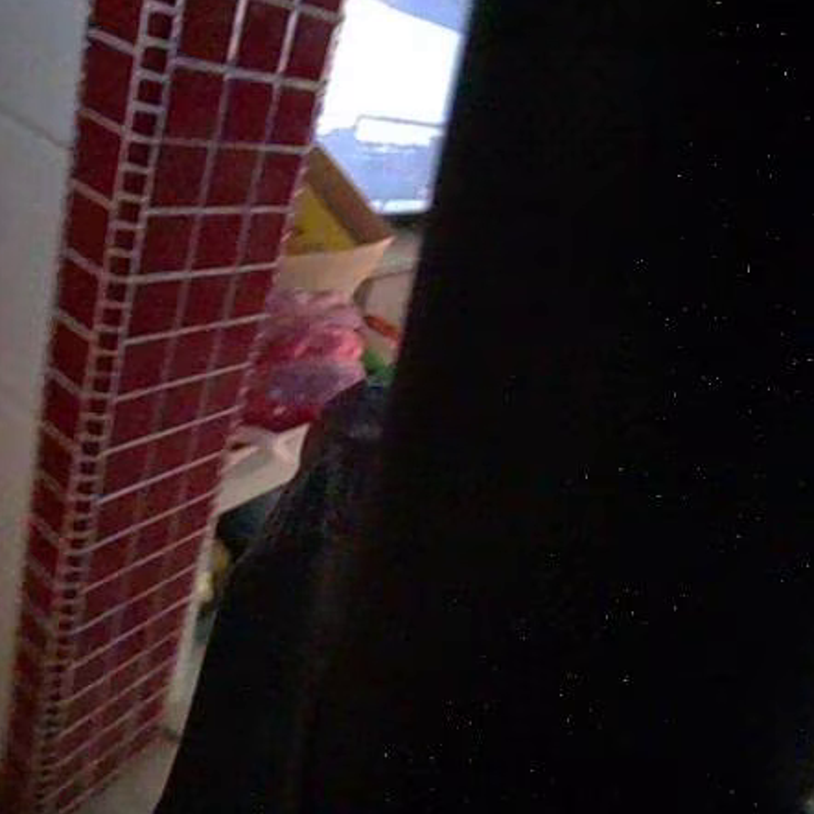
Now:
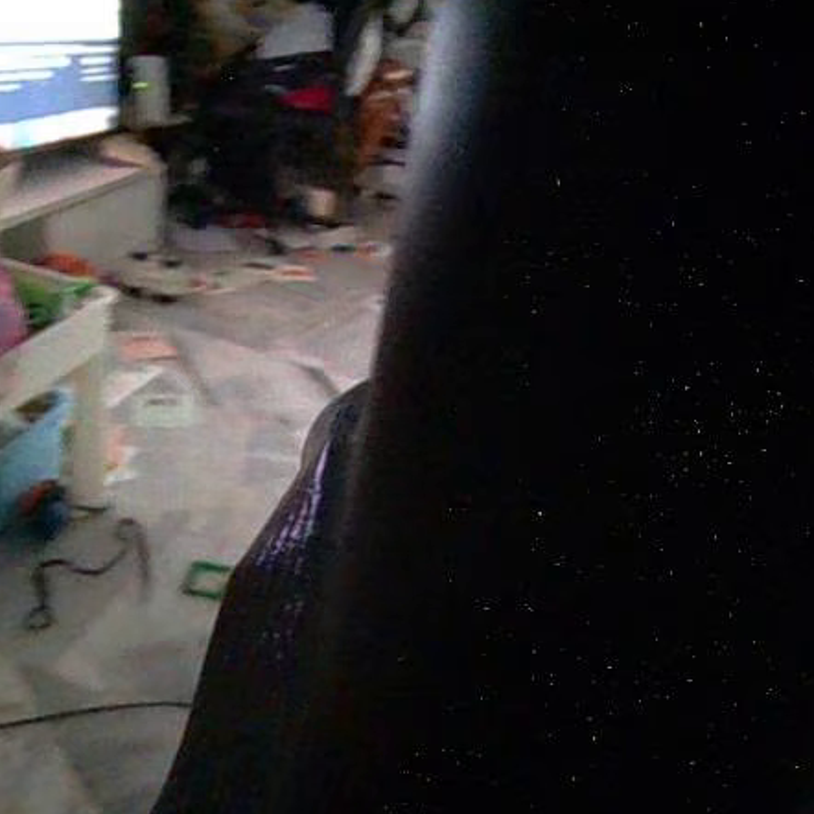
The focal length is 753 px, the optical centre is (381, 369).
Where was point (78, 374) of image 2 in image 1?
hidden
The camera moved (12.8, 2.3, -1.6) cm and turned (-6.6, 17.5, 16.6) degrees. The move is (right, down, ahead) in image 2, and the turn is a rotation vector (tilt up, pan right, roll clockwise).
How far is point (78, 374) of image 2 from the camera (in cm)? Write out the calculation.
In image 1: hidden, so can't triangulate
Depth by eye ≈ 114.9 cm
